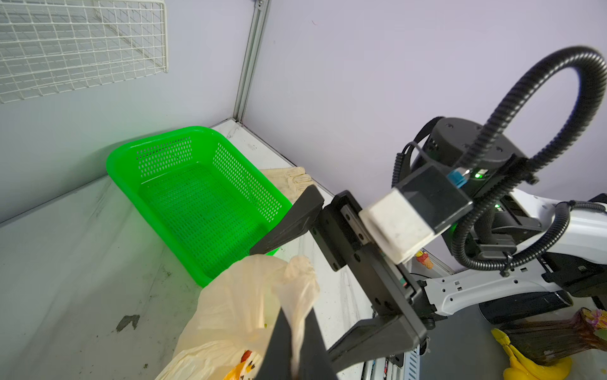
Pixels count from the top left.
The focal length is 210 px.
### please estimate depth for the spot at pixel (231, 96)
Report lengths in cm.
77.1 cm

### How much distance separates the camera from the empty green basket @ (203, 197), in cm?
55.9 cm

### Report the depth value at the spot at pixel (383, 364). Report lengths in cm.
49.2 cm

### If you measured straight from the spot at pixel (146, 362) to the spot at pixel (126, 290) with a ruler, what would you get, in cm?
12.0 cm

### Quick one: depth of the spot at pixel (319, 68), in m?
0.647 m

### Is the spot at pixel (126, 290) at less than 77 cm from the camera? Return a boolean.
True

